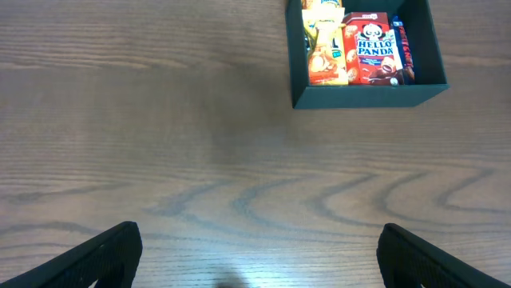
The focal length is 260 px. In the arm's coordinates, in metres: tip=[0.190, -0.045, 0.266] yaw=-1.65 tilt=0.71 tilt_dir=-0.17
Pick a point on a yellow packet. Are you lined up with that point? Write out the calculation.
Yellow packet: pixel (327, 58)
Where the gripper would land if it went straight down: (239, 216)
Error right in the image ≈ 0.124 m
Error up in the image ≈ 0.227 m
Image right, in the arm's axes = (cos(yaw), sin(yaw)) = (cos(-1.65), sin(-1.65)) = (-0.079, -0.997)
Image up, in the arm's axes = (-sin(yaw), cos(yaw)) = (0.997, -0.079)
Move = error right × image right + error up × image up = 0.124 × (-0.079, -0.997) + 0.227 × (0.997, -0.079) = (0.217, -0.142) m
New position = tip + move = (0.190, -0.045) + (0.217, -0.142) = (0.407, -0.187) m
Length of the move = √(0.217² + (-0.142)²) = 0.259 m
Lined up (within 0.02 m)? 0.259 ≥ 0.02, so no
